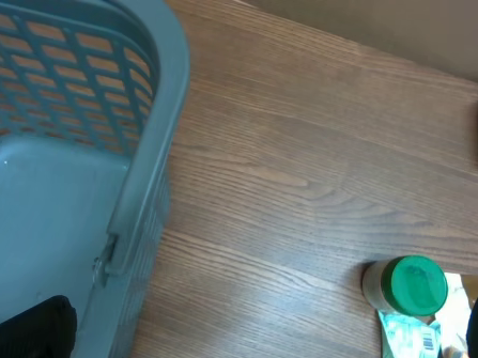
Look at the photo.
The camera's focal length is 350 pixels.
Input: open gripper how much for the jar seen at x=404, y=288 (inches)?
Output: 2.4 inches
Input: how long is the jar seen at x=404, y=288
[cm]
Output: 9.8 centimetres
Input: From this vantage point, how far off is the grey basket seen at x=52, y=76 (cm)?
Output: 29.0 centimetres
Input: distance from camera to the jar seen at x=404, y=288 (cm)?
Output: 37.4 centimetres
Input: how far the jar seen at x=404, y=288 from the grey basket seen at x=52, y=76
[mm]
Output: 396 millimetres
